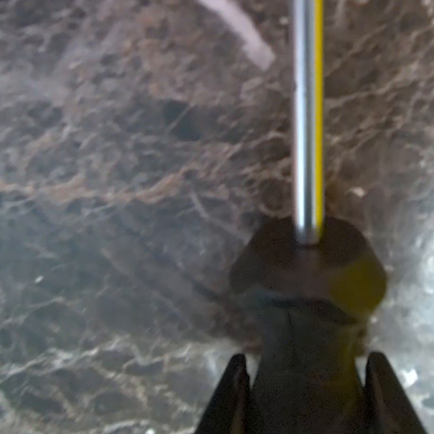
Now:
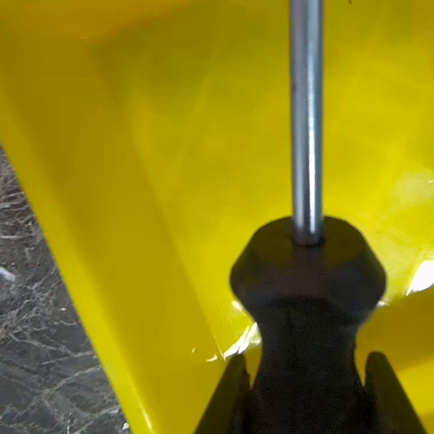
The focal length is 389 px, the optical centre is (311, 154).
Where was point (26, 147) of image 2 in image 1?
out of view
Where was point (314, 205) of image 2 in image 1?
moved
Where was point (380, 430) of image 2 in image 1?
on the gripper
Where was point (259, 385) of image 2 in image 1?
on the gripper
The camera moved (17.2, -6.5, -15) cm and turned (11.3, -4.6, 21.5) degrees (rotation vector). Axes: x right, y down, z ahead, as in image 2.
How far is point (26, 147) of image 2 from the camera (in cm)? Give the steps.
In image 1: out of view, so can't triangulate
Estimated depth ≈ 14.2 cm
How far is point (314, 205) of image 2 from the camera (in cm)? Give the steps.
In image 1: it moved, so can't triangulate
Estimated depth ≈ 7.6 cm
